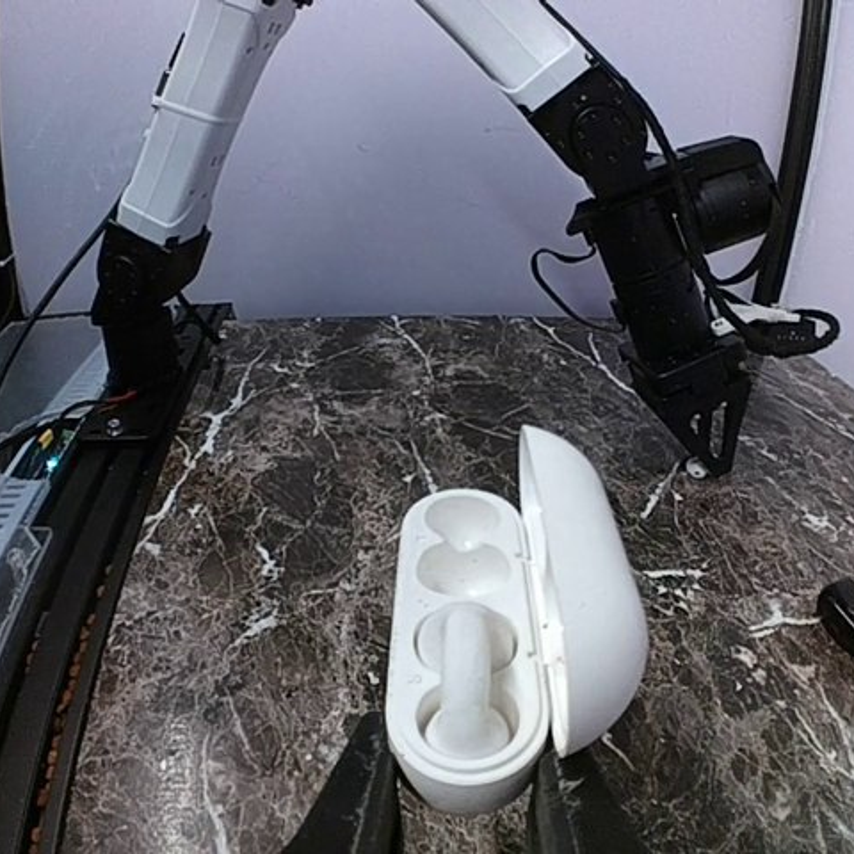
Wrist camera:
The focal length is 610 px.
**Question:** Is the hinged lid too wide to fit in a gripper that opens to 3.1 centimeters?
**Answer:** no

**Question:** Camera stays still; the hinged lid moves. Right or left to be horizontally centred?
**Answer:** left

